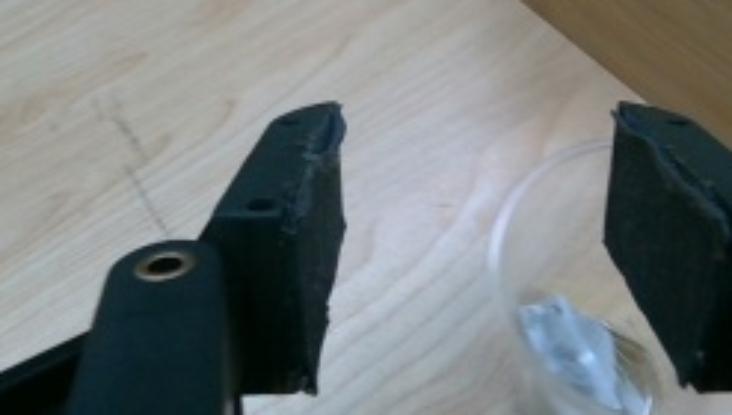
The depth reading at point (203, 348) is 6.4 centimetres.
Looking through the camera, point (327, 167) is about 9.8 centimetres away.
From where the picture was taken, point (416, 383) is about 22.5 centimetres away.
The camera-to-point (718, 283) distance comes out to 7.6 centimetres.
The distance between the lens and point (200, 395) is 5.9 centimetres.
